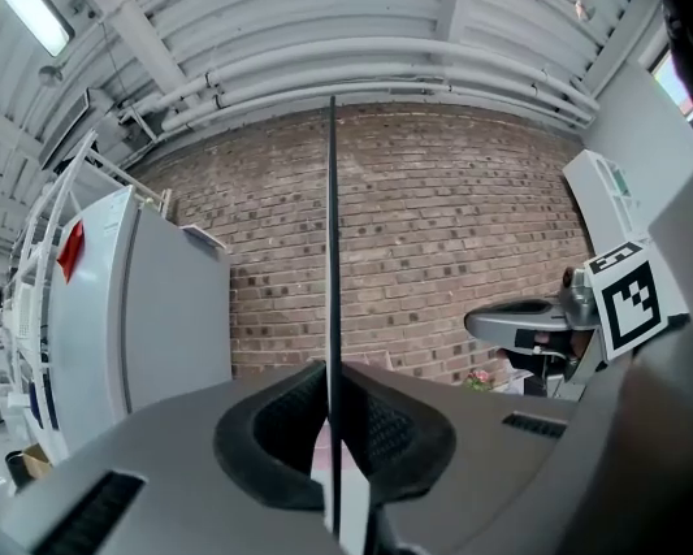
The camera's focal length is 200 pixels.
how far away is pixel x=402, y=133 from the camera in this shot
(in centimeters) Approximately 100.7 centimeters.
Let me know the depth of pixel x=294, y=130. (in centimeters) Approximately 102.1 centimeters.
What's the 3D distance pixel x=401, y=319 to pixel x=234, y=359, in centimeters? Approximately 76.5 centimeters.
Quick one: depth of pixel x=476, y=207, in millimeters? Approximately 916 millimeters.
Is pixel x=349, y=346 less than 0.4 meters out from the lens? No.
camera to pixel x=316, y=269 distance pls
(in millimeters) Approximately 860 millimeters.
